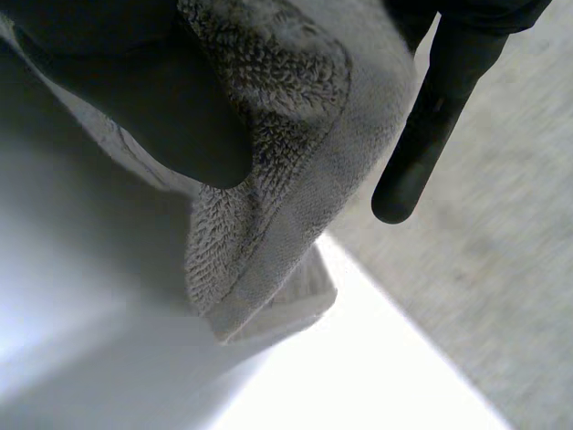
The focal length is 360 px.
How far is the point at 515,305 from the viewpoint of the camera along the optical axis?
1.722 ft

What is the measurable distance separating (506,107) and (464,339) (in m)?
0.349

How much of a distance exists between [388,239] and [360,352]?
0.790 feet

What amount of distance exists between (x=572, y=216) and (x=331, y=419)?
17.29 inches

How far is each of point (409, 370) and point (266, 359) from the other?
24.4 cm

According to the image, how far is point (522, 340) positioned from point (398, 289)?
0.608 feet

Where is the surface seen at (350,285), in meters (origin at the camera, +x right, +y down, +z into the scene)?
(0.091, 0.100, 0.513)

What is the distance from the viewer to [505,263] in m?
0.524

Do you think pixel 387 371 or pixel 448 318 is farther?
pixel 448 318

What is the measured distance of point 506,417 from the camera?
0.545 metres

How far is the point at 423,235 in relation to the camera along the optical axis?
1.846 ft

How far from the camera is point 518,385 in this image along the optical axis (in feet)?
1.753

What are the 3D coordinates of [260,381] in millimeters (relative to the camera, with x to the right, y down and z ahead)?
(-19, 119, 258)

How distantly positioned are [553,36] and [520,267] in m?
0.315

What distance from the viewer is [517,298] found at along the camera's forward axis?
522 mm

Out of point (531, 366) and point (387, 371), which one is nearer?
point (387, 371)

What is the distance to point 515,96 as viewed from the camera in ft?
1.630

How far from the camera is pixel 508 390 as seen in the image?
21.26 inches

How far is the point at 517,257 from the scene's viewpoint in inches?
20.34

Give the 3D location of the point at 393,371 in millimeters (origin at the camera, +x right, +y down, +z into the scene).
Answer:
(122, 177, 409)

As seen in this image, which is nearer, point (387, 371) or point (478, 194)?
point (387, 371)
